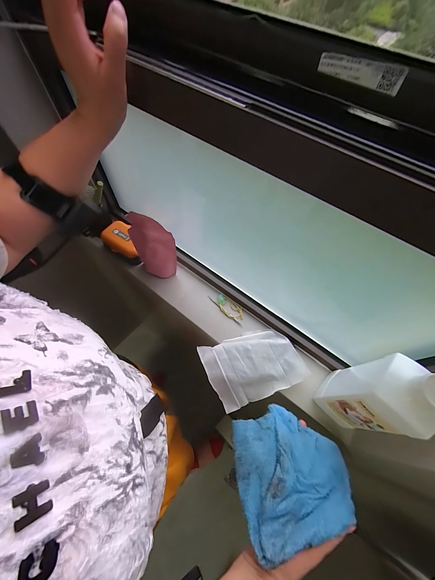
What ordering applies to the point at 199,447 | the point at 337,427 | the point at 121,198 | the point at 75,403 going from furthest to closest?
the point at 199,447 → the point at 121,198 → the point at 337,427 → the point at 75,403

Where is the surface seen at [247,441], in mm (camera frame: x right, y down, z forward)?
(48, 238, 353)

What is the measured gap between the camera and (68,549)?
0.467 ft

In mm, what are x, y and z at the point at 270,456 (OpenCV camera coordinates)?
(81, 255, 341)

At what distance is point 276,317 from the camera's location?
51.6 centimetres

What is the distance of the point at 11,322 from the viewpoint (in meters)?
0.194

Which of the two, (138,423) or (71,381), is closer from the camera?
(71,381)

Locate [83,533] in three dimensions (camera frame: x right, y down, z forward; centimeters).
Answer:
(-9.0, 16.4, 15.0)

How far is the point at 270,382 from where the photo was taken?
0.468m

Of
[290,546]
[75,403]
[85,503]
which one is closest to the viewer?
[85,503]

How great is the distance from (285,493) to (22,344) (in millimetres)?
373

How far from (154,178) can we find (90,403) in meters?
0.464

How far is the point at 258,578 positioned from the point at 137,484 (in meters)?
0.248

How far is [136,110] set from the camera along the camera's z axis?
0.316 metres

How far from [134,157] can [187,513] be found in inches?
58.24

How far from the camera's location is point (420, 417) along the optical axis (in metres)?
0.263

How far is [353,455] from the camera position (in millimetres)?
448

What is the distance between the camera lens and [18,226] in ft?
1.040

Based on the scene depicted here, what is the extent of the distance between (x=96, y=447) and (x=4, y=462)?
0.062 meters

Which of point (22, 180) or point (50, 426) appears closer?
point (50, 426)

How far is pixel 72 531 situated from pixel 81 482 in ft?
0.082

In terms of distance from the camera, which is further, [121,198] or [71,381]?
[121,198]

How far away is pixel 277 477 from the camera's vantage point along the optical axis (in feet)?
1.052
